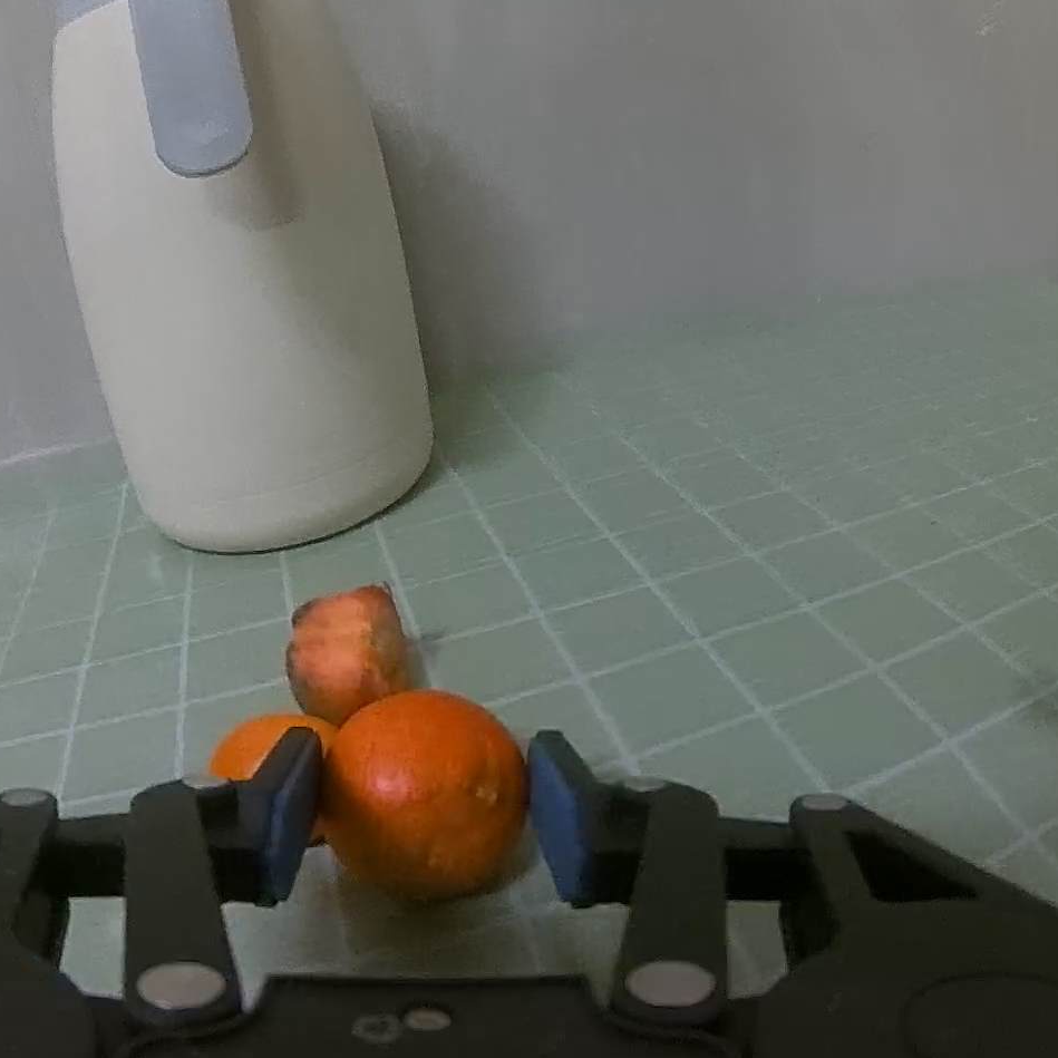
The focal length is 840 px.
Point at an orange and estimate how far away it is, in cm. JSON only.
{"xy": [421, 798], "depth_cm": 14.0}
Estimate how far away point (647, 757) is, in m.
0.190
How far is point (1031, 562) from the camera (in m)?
0.221
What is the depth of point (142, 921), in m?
0.070
